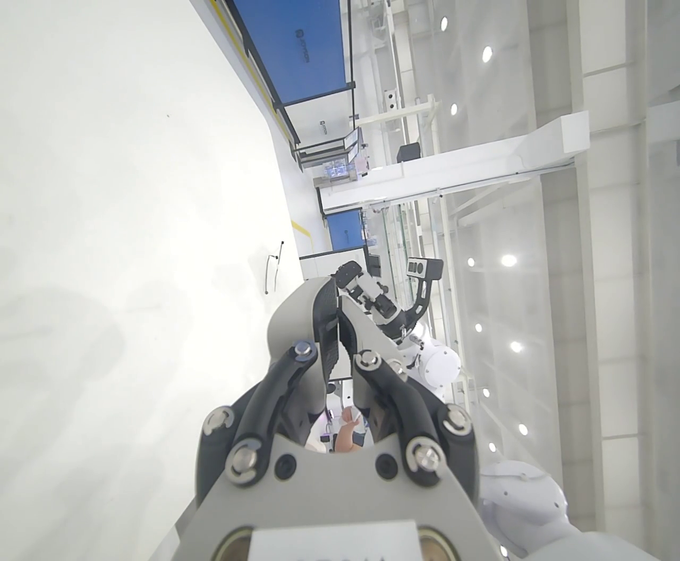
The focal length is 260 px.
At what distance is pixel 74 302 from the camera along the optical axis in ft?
0.485

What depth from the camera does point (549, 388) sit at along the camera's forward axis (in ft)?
10.145

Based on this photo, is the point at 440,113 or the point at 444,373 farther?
the point at 440,113

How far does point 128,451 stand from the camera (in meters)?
0.161

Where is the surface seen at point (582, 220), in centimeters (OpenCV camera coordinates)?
(239.1, -75.0, 225.8)

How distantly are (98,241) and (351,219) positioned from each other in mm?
4411

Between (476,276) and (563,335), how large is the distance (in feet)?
5.060

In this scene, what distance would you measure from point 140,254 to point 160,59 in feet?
0.767

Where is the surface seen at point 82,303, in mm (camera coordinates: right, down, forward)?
(-164, 4, 152)

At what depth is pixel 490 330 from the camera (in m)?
4.008

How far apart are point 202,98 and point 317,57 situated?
2.521 m

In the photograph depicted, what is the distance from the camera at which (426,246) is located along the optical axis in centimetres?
494.4

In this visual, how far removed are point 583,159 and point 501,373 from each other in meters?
3.108

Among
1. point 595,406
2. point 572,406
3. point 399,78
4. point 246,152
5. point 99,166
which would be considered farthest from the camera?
point 399,78

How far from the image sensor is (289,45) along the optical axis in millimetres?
1937

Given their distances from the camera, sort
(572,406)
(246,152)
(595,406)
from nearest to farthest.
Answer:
(246,152) < (595,406) < (572,406)

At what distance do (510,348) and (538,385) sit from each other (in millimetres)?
592

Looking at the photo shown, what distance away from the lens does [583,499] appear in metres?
2.724

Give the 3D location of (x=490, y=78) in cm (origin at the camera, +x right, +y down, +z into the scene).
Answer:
(198.3, -279.9, 297.6)

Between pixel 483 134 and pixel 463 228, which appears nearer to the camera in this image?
pixel 483 134

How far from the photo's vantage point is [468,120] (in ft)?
11.390

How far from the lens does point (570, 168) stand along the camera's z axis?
239.9cm
